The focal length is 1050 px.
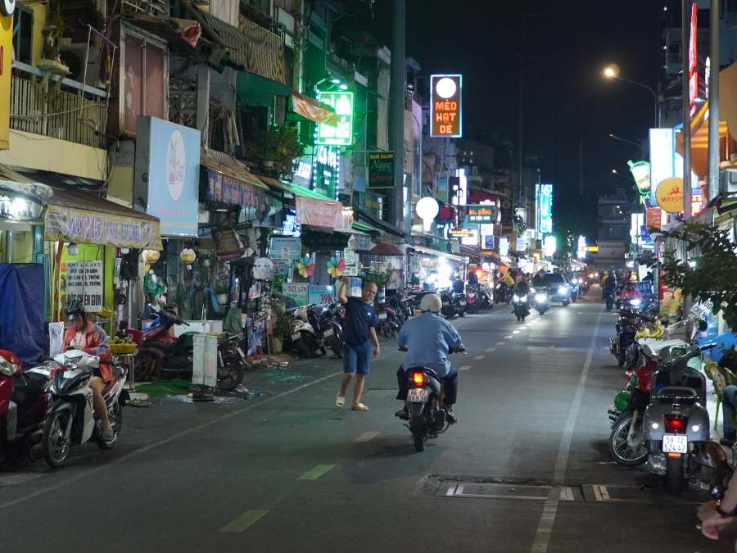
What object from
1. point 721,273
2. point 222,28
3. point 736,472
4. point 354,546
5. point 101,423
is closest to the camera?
point 736,472

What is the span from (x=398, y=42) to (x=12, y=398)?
37.8 metres

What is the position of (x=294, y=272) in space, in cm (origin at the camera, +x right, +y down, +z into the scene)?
(-230, -13, 3250)

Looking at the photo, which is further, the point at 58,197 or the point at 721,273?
the point at 58,197

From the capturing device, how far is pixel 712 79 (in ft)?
66.0

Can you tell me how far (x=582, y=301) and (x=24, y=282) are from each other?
66.1 metres

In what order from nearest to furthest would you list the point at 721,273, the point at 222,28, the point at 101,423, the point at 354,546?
1. the point at 354,546
2. the point at 721,273
3. the point at 101,423
4. the point at 222,28

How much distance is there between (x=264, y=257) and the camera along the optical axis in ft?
87.3

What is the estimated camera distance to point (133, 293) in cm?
2128

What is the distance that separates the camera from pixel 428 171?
68.6 m

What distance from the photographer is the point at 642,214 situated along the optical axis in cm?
7048

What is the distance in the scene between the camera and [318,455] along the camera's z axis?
11464 mm

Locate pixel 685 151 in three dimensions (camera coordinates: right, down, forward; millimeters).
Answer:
(7250, -2854, 24408)

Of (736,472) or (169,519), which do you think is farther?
(169,519)

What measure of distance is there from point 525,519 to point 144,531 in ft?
9.80

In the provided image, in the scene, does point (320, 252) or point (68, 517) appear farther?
point (320, 252)

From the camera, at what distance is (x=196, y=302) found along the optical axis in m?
25.5

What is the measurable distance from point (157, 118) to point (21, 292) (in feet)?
26.1

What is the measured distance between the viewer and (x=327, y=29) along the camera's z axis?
3853 centimetres

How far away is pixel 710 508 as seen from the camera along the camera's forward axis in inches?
162

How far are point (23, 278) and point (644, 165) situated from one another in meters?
38.2

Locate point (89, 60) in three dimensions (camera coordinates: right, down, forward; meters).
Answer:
(-5.23, -4.06, 19.54)

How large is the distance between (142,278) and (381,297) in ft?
56.4
